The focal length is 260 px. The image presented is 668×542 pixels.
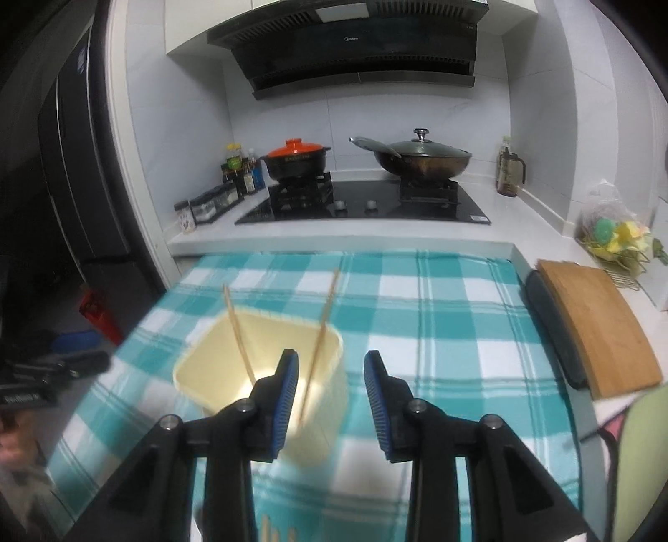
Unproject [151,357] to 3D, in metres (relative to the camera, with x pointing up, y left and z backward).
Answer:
(-0.138, 0.354, -0.408)

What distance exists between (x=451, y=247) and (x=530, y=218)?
0.37 metres

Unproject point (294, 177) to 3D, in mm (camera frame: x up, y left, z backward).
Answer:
(371, 118, -794)

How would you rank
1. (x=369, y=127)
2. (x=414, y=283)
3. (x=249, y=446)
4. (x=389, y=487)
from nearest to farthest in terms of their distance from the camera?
(x=249, y=446) → (x=389, y=487) → (x=414, y=283) → (x=369, y=127)

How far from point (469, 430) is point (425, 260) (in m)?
0.53

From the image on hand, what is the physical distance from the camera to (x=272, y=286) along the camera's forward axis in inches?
21.62

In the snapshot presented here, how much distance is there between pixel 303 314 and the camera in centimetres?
46.7

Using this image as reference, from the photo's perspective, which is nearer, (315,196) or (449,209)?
(449,209)

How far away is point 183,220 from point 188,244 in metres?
0.11

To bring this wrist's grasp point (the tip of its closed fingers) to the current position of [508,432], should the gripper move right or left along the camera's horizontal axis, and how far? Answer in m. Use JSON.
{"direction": "right", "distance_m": 0.055}

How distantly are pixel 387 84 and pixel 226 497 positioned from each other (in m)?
1.16

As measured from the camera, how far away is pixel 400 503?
196 mm

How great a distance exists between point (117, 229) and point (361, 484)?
1.04 meters

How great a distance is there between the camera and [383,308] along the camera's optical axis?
0.45 metres

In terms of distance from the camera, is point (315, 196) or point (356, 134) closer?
point (315, 196)

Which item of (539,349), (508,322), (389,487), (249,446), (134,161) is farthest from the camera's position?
(134,161)

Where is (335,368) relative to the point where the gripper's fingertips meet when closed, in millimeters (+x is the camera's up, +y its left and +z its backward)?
(-35, -4, -93)

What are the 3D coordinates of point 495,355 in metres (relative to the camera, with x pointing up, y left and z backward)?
(-0.104, -0.257, -0.328)

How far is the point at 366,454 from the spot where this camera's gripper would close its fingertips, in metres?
0.21

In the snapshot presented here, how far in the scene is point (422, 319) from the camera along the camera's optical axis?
0.42 metres

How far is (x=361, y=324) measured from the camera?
1.402 feet

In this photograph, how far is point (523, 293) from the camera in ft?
1.41

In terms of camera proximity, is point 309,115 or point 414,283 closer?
point 414,283

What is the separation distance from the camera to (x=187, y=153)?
0.77 m

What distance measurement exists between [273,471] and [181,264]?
2.541ft

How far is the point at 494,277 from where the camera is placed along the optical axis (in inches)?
18.95

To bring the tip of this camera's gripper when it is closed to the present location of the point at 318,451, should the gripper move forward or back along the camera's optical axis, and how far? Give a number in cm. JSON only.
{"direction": "forward", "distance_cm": 9.8}
